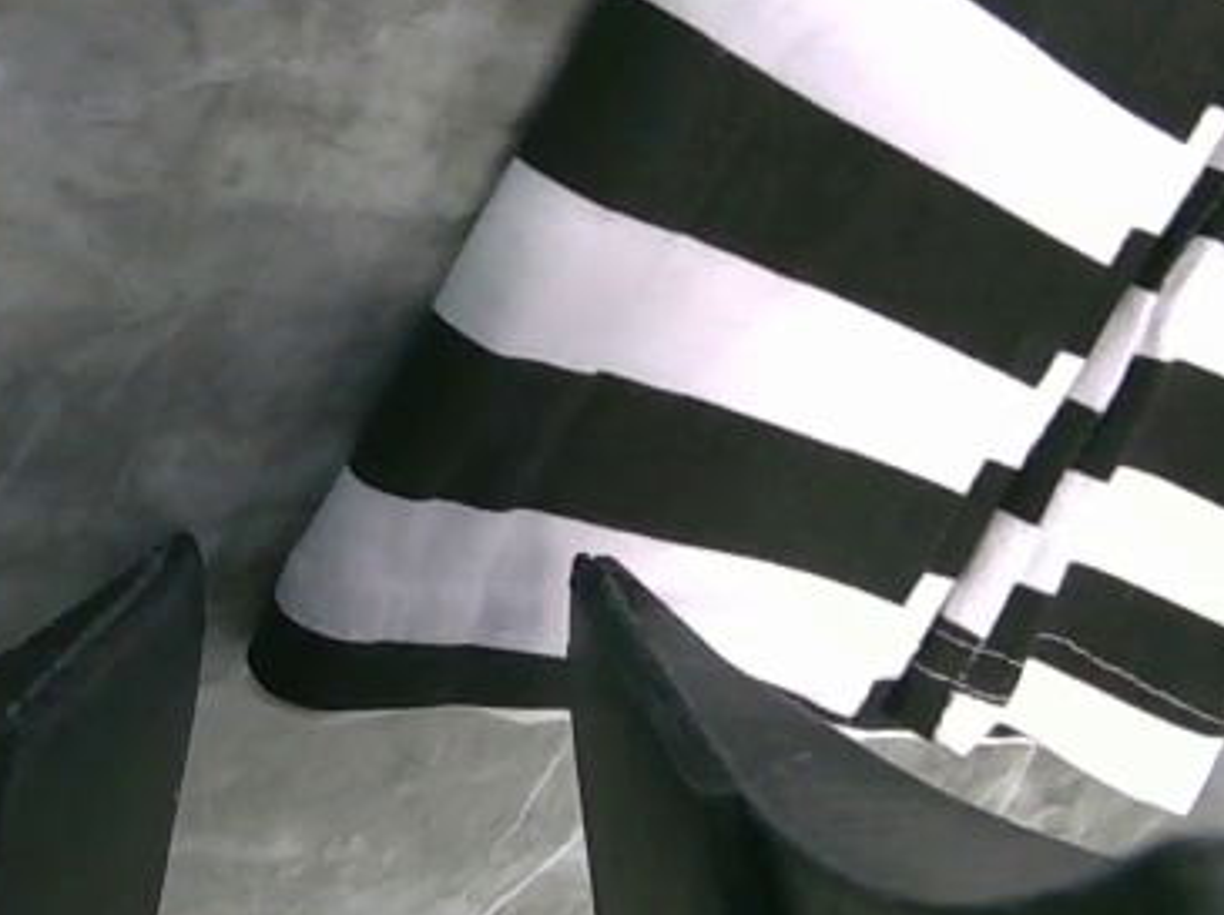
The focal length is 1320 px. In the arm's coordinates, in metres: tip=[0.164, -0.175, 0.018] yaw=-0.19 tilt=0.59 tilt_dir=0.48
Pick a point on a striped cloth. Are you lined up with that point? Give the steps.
Striped cloth: at (1014, 159)
Going straight down, the gripper lands at: (367, 561)
Error right in the image ≈ 0.093 m
Error up in the image ≈ 0.034 m
Image right, in the arm's axes = (cos(yaw), sin(yaw)) = (cos(-0.19), sin(-0.19)) = (0.982, -0.189)
Image up, in the arm's axes = (-sin(yaw), cos(yaw)) = (0.189, 0.982)
Move = error right × image right + error up × image up = 0.093 × (0.982, -0.189) + 0.034 × (0.189, 0.982) = (0.098, 0.016) m
Goal = tip + move = (0.164, -0.175) + (0.098, 0.016) = (0.262, -0.159) m
Distance to move = √(0.098² + 0.016²) = 0.099 m
Lined up (within 0.02 m)? 0.099 ≥ 0.02, so no
